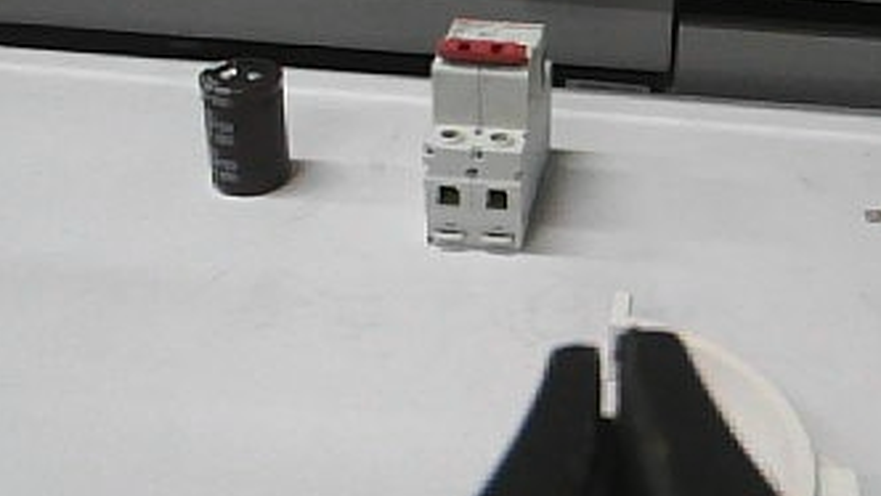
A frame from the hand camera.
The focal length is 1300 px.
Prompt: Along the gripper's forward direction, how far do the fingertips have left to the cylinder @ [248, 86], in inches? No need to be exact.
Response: 14 inches

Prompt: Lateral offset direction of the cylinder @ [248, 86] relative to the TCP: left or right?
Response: left

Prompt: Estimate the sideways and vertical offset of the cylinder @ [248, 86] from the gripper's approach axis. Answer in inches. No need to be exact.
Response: left: 6 inches, down: 4 inches

